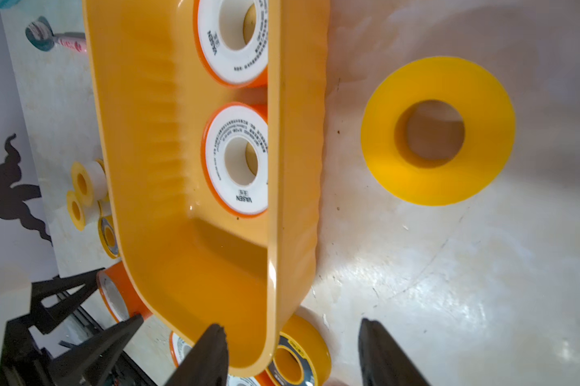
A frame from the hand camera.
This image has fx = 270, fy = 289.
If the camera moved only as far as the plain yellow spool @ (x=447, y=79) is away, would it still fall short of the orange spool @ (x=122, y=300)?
Yes
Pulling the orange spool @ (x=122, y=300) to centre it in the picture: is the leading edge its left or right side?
Right
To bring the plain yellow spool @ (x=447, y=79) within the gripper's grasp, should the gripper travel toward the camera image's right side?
Yes
